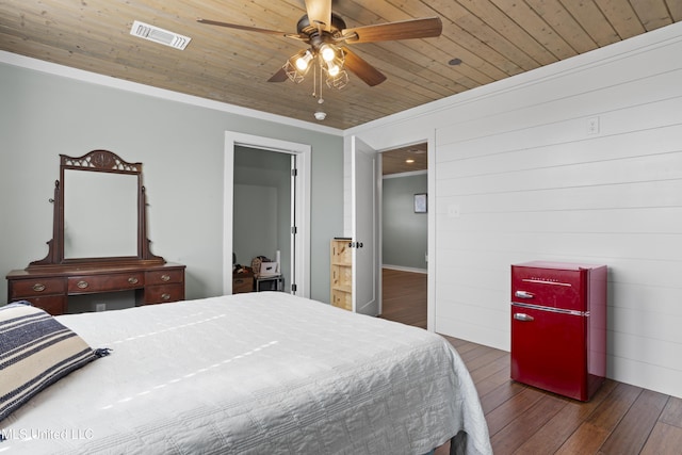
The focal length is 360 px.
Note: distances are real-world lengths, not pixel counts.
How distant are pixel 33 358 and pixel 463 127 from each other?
146 inches

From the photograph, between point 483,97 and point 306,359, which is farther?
point 483,97

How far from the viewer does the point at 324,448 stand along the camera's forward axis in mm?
1021

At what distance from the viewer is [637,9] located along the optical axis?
2.26 metres

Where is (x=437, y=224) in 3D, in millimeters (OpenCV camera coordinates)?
(1048, -35, 3938)

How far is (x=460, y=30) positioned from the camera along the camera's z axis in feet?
8.17

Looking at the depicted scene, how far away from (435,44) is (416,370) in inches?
92.1

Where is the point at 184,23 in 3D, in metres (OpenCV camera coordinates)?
(-1.05, -1.37, 2.43)

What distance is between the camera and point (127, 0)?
7.14 ft

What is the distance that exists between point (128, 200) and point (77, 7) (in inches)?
64.8

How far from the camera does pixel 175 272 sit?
3.24 m

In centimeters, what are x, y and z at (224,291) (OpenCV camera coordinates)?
(-128, 70, 399)

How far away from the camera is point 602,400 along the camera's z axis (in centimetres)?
241

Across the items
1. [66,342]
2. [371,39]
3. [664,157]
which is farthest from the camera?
[664,157]

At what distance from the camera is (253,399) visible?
974 mm

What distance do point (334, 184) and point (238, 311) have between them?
328cm

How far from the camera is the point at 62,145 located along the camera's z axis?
312cm

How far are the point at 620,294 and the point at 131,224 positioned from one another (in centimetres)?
415

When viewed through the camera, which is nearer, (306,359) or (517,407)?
(306,359)

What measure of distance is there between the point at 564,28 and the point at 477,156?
129 centimetres

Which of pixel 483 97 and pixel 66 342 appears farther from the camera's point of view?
pixel 483 97

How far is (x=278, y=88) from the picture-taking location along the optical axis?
3.56 metres

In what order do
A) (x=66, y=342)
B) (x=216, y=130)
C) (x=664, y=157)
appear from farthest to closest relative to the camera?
1. (x=216, y=130)
2. (x=664, y=157)
3. (x=66, y=342)
